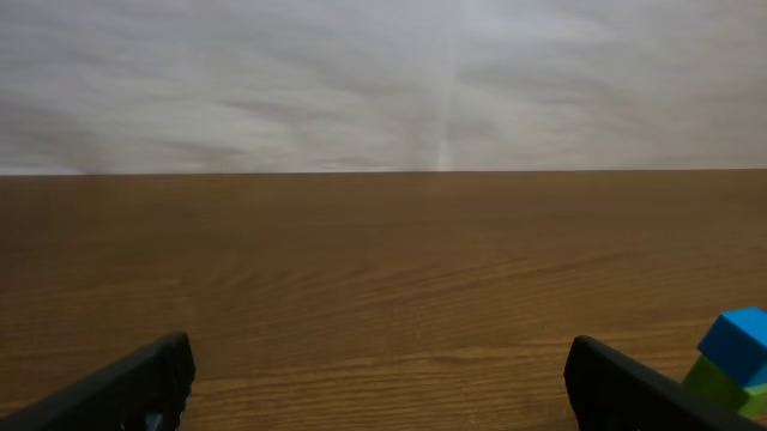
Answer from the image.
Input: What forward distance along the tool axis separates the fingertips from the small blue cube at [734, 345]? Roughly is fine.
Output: 0.10 meters
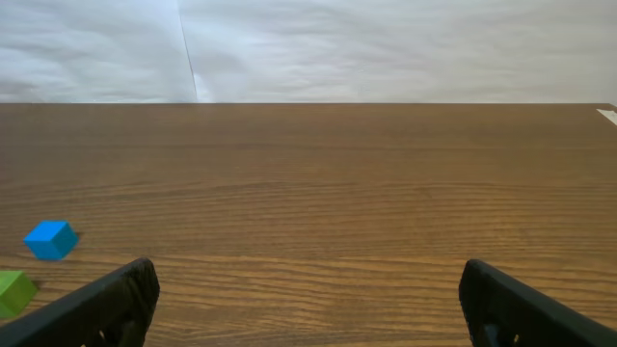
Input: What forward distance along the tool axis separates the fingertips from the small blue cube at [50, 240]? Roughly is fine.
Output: 0.15 meters
